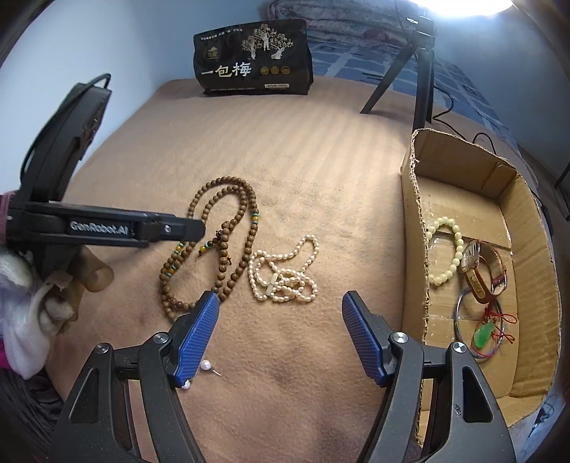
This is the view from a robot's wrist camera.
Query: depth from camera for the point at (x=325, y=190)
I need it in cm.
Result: Maybe 22.0cm.
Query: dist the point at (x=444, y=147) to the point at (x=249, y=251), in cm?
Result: roughly 23.1cm
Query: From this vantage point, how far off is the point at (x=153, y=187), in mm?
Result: Estimated at 259mm.
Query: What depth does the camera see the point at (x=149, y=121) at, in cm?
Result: About 38.1cm.
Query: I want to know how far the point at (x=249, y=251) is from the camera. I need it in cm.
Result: Somewhere near 19.0cm.
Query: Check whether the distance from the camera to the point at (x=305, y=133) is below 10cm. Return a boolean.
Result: False
